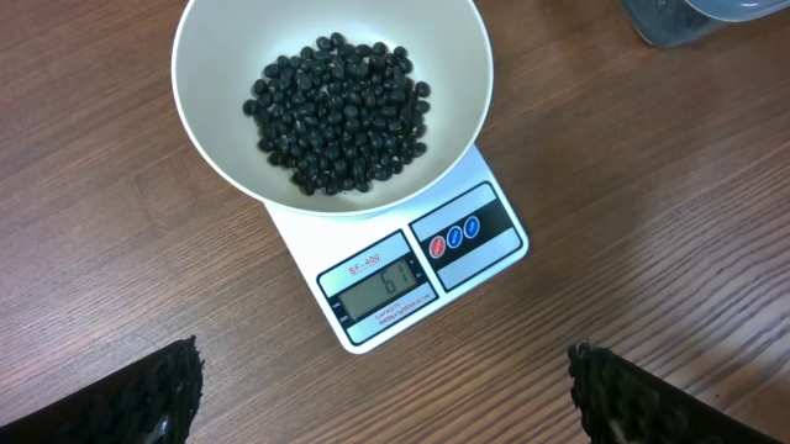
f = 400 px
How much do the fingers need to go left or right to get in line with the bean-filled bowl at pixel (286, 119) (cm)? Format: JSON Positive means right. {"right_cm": -7.1}
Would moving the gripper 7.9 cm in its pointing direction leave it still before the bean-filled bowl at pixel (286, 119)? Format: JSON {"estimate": true}
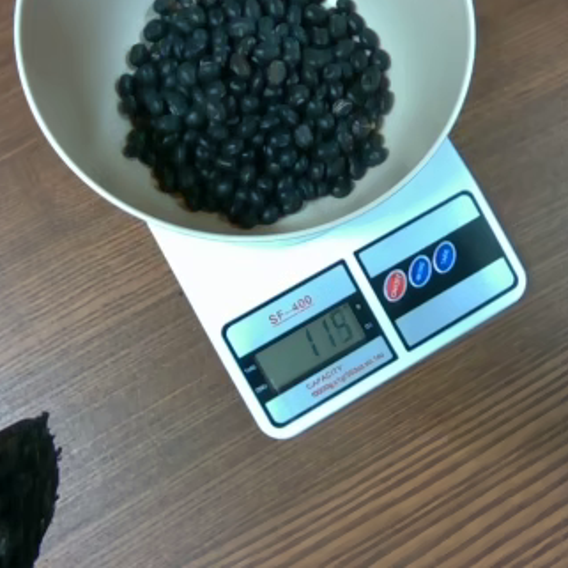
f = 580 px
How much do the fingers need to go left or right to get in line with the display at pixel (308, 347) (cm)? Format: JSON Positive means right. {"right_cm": -1.3}
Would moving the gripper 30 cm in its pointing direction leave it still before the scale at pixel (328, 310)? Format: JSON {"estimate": false}
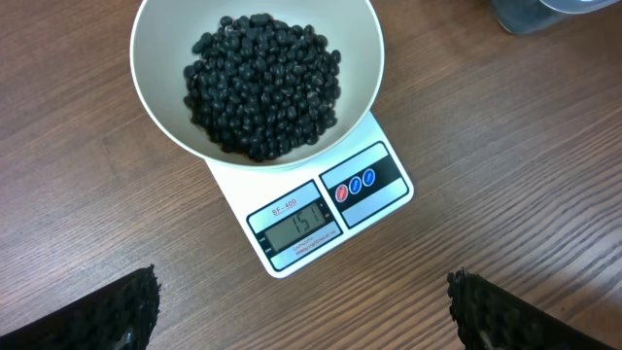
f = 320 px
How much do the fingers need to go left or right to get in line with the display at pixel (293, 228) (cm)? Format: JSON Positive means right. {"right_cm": -1.6}
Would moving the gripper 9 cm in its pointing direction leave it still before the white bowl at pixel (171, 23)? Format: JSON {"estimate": true}
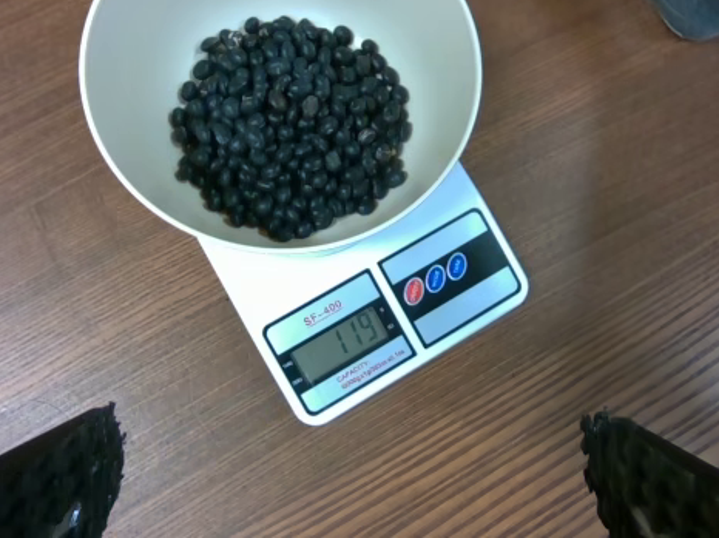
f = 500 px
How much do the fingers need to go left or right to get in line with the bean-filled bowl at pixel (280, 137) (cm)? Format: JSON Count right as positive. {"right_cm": -4.3}
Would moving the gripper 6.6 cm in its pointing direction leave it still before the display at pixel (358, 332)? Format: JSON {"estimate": true}
